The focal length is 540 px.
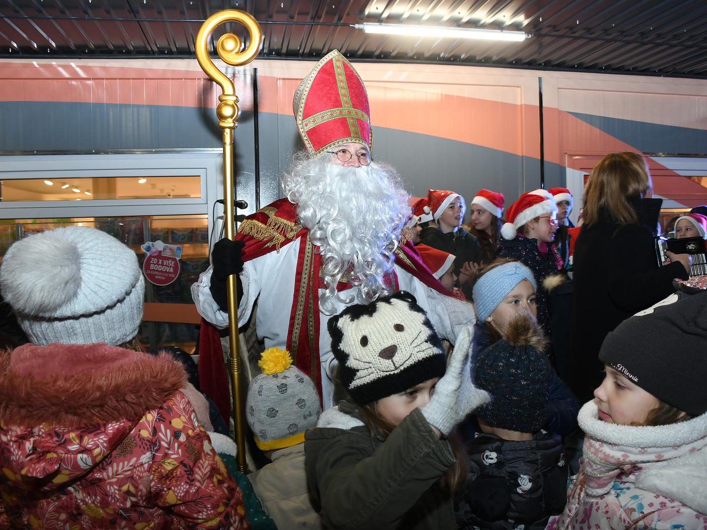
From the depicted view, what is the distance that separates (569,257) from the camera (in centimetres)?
468

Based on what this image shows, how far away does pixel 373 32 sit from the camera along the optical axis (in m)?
4.78

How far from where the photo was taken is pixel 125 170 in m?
5.20

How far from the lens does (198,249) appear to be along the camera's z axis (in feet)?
17.5

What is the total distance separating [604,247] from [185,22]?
3.83 m

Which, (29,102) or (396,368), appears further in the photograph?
(29,102)

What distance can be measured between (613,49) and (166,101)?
14.9ft

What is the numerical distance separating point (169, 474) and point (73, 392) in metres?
0.29

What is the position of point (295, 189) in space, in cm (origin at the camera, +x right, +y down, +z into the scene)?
(-29, -38, 268)

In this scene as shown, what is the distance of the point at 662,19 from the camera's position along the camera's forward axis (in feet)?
15.7

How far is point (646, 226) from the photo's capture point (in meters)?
2.68

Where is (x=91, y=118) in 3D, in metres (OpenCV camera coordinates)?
(-2.51, -1.41, 5.18)

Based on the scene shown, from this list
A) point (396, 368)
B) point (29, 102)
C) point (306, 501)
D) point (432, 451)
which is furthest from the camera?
point (29, 102)

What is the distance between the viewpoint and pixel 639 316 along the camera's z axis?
156cm

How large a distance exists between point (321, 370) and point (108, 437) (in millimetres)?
1331

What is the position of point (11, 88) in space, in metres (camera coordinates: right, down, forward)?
(-3.23, -1.67, 5.11)

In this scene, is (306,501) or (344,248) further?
(344,248)

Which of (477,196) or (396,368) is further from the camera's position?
(477,196)

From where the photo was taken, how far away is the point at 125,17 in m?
4.48

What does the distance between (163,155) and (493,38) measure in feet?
10.9

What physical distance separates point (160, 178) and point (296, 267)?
3.30 meters

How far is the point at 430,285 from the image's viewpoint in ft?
8.68

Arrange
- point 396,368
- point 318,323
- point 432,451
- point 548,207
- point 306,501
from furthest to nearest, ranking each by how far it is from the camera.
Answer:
point 548,207 > point 318,323 > point 306,501 > point 396,368 > point 432,451
